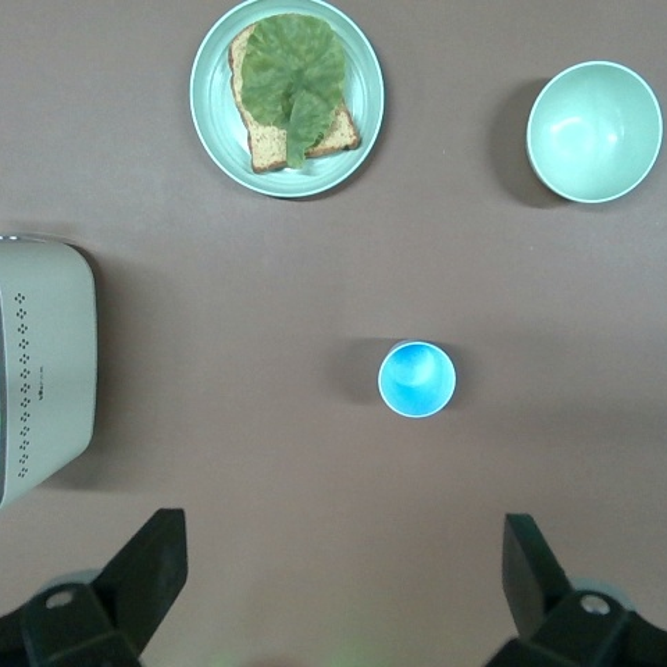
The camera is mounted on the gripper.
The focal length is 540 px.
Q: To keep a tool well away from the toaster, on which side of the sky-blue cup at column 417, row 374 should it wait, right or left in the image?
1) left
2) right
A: 2) right
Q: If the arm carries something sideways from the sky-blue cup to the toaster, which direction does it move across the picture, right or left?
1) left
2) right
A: 1) left
